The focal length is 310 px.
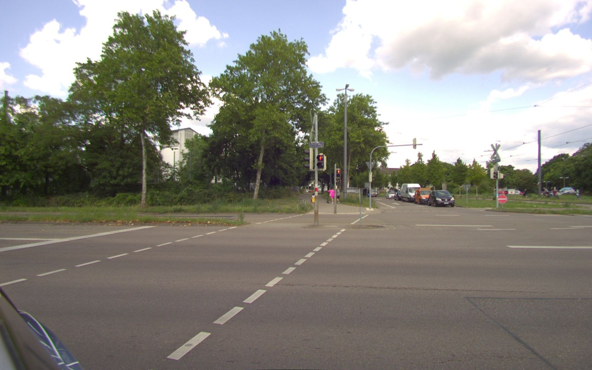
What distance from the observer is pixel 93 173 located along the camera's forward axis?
98.8ft

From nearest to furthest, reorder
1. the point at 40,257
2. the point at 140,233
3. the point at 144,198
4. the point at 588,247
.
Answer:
1. the point at 40,257
2. the point at 588,247
3. the point at 140,233
4. the point at 144,198

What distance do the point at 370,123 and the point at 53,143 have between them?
31.6 meters

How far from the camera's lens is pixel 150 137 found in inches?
1244

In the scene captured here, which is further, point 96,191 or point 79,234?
point 96,191

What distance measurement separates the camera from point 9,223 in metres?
13.2

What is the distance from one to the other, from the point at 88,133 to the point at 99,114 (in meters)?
4.21

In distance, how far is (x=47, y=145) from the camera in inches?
1110

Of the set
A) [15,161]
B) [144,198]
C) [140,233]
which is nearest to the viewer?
[140,233]

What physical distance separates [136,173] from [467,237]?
25.7 metres

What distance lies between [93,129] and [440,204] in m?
32.0

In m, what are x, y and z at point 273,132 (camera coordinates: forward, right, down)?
(21.75, -1.31, -3.57)

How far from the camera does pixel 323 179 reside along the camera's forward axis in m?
78.4

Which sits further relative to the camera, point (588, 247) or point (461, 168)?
point (461, 168)

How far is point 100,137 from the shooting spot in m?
28.2

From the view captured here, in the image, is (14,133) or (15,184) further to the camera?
(15,184)

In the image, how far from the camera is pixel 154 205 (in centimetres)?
2651

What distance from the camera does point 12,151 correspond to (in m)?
24.9

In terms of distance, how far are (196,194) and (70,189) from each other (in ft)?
38.7

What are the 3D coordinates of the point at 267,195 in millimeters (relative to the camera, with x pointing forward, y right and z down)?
(33667, -2662, 1215)

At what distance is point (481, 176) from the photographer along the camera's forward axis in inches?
1943

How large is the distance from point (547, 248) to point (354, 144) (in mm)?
30679

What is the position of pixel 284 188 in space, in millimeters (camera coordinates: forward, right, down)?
(39658, -852, 527)
